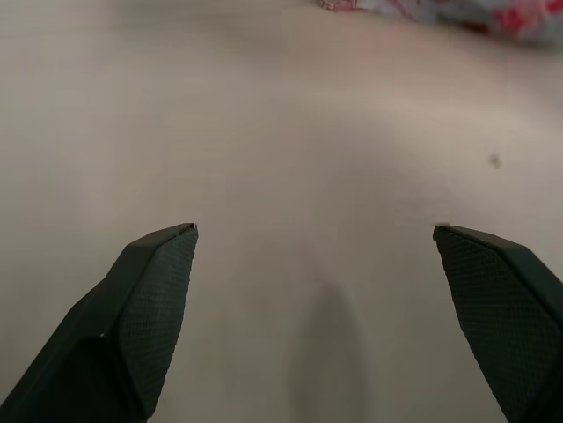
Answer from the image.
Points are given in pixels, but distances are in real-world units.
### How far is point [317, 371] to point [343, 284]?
0.03 m

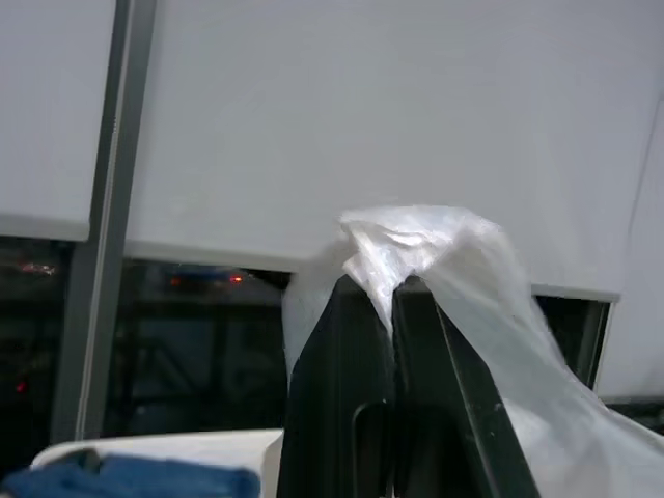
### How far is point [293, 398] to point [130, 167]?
0.70 m

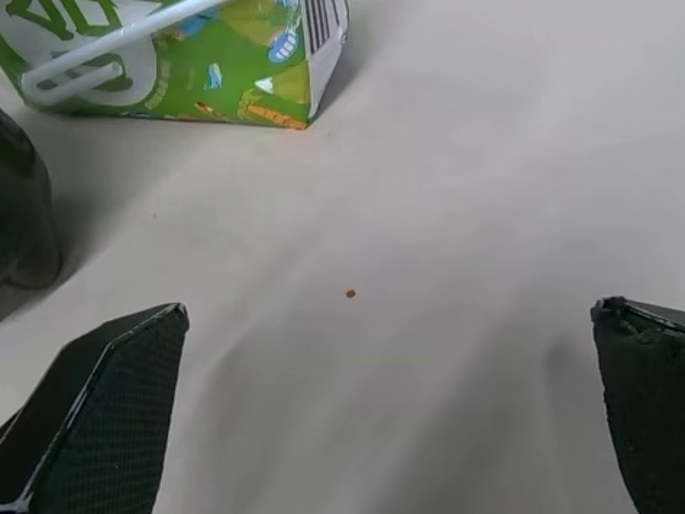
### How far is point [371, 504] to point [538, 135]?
0.12 m

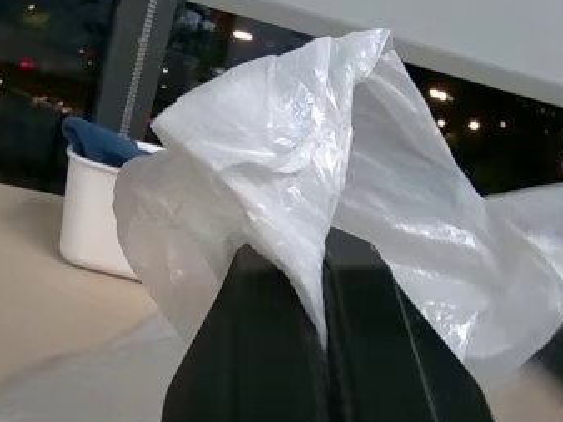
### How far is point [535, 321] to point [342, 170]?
0.06 m

